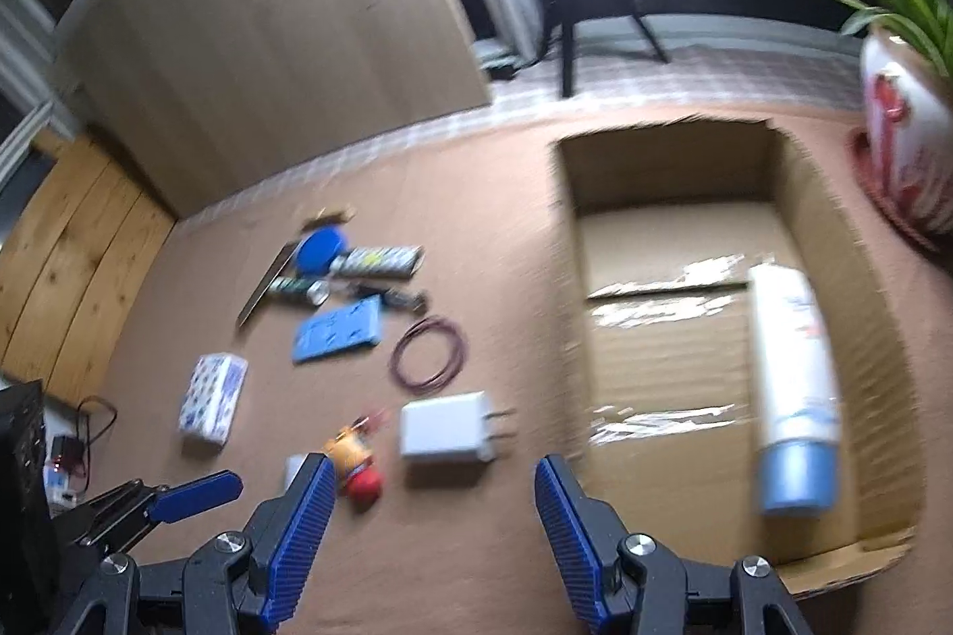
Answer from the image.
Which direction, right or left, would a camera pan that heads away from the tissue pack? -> right
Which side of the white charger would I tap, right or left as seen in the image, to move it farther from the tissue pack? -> left
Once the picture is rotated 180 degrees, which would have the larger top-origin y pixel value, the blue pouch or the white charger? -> the blue pouch
